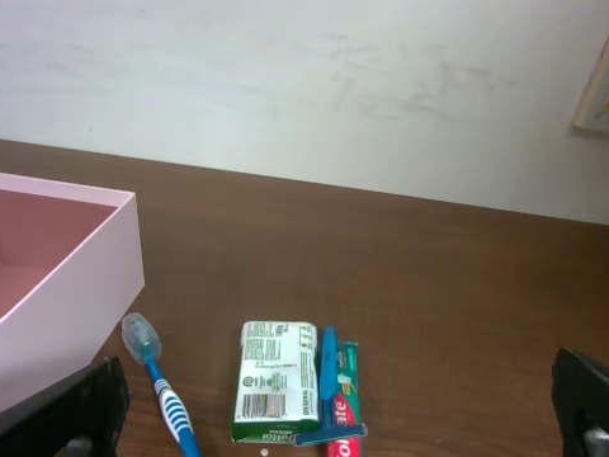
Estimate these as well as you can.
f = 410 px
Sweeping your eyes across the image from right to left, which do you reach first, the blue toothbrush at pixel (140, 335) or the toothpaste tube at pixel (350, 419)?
the toothpaste tube

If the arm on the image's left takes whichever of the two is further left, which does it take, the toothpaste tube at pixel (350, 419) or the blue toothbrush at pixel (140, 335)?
the blue toothbrush

